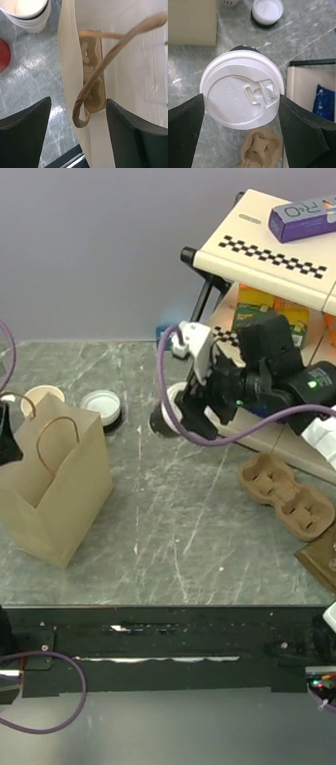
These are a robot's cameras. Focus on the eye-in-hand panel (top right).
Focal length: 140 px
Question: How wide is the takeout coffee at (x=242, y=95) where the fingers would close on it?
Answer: About 0.083 m.

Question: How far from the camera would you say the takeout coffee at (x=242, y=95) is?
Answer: About 0.138 m.

